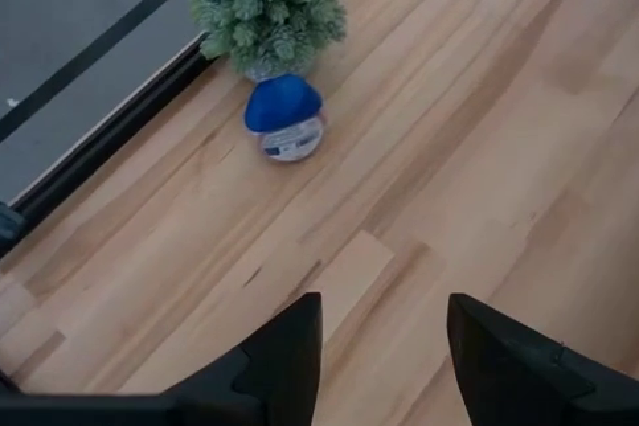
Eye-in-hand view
[INFO] width across the blue-capped bottle at (285, 121) (millimeters): 68
[INFO] estimated depth of the green spiky plant ball (millimeters): 372
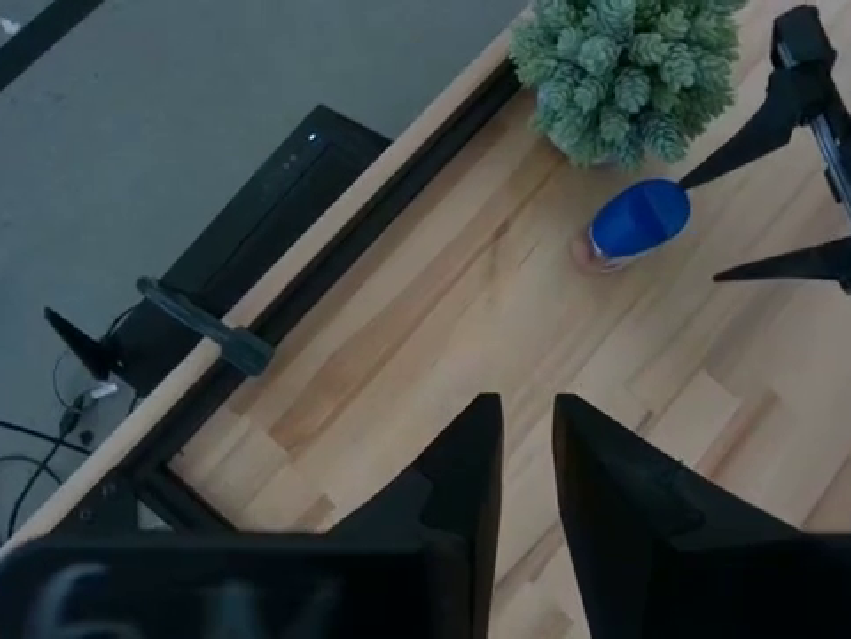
[INFO] width across the bottle (millimeters): 41
[INFO] estimated depth of the green spiky plant ball (millimeters): 346
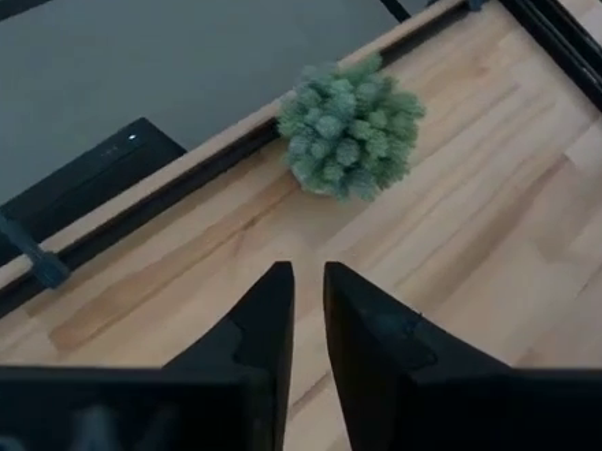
[INFO] width across the green spiky plant ball (millimeters): 129
[INFO] estimated depth of the green spiky plant ball (millimeters): 414
